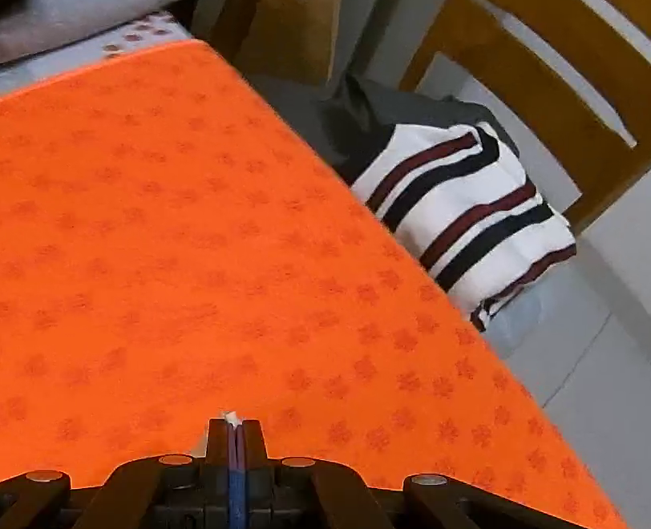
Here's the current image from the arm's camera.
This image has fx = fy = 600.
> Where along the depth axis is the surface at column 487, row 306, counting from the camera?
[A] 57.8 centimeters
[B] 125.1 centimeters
[A] 57.8 centimeters
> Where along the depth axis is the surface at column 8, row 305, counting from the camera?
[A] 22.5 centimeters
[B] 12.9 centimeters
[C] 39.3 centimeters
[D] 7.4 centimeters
[A] 22.5 centimeters
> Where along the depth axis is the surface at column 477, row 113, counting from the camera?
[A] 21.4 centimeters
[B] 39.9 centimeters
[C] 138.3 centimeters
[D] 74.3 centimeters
[D] 74.3 centimeters
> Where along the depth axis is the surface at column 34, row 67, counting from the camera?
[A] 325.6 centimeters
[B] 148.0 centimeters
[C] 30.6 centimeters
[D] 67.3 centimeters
[C] 30.6 centimeters
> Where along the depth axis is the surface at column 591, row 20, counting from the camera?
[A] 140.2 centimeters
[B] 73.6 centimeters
[B] 73.6 centimeters
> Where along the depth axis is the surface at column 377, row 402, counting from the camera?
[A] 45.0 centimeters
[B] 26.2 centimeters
[B] 26.2 centimeters
